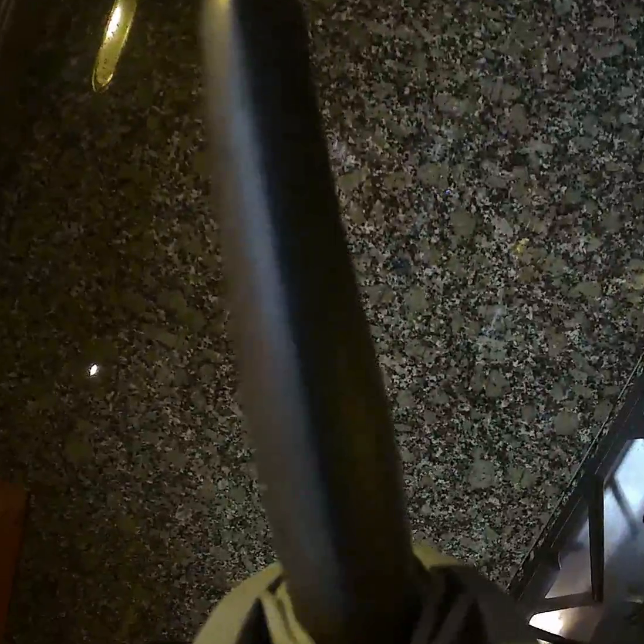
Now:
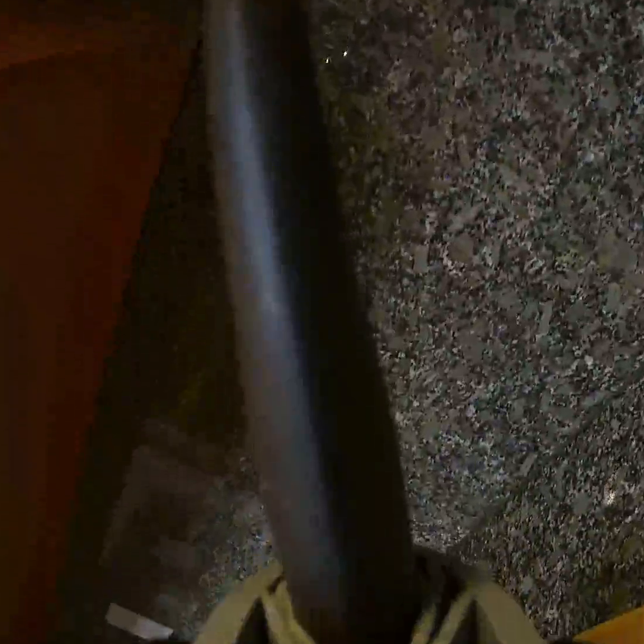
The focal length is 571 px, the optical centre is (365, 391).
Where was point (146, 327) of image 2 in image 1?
out of view
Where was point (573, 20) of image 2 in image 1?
hidden
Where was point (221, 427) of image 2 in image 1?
out of view
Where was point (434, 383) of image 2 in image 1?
out of view
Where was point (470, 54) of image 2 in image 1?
[233, 495]
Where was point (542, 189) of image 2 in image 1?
hidden
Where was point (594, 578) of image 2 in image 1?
out of view
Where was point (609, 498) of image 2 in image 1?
out of view
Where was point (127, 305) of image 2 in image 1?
out of view
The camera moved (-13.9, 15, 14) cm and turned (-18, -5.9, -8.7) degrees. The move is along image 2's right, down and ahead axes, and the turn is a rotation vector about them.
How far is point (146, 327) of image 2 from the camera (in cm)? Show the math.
In image 1: out of view, so can't triangulate
Estimated depth ≈ 56.4 cm
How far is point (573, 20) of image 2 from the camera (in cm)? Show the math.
In image 1: hidden, so can't triangulate
Estimated depth ≈ 35.5 cm
